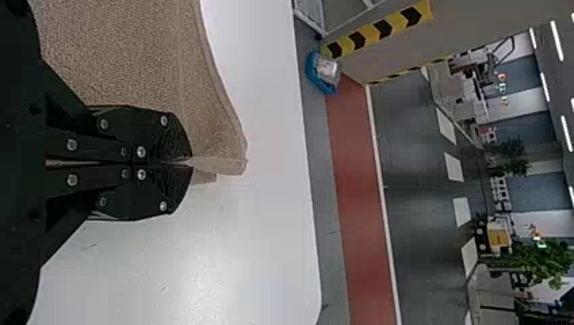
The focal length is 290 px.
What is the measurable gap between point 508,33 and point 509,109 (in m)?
11.548

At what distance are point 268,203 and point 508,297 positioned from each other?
22.530 ft

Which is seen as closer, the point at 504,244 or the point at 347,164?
the point at 347,164

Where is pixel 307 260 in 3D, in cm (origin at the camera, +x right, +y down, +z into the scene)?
(2.1, 12.8, 37.7)

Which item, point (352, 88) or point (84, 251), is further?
point (352, 88)

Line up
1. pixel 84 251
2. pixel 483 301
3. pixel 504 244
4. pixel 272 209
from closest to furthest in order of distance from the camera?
pixel 84 251
pixel 272 209
pixel 483 301
pixel 504 244

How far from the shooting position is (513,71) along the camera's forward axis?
10926 millimetres

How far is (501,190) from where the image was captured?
12.422 metres

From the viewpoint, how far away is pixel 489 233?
23.305 feet

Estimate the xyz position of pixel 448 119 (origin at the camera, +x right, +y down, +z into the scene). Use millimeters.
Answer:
(3932, -1036, 7305)

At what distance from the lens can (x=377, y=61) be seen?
241.5 cm

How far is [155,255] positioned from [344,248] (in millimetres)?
1974

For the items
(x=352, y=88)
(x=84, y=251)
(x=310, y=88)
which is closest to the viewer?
(x=84, y=251)

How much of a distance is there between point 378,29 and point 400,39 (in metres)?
0.216

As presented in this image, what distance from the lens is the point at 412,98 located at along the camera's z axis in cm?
461.5

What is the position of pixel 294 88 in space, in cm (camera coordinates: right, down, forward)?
(0.4, -10.5, 42.6)

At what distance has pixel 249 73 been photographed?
35.7 centimetres

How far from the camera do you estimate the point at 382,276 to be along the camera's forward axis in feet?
8.224

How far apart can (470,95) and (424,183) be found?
4318 mm

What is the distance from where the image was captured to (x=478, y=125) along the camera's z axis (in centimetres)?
1188.2

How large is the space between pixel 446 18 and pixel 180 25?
7.017 ft

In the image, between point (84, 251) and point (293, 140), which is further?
point (293, 140)

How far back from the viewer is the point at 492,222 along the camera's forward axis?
7.269 meters
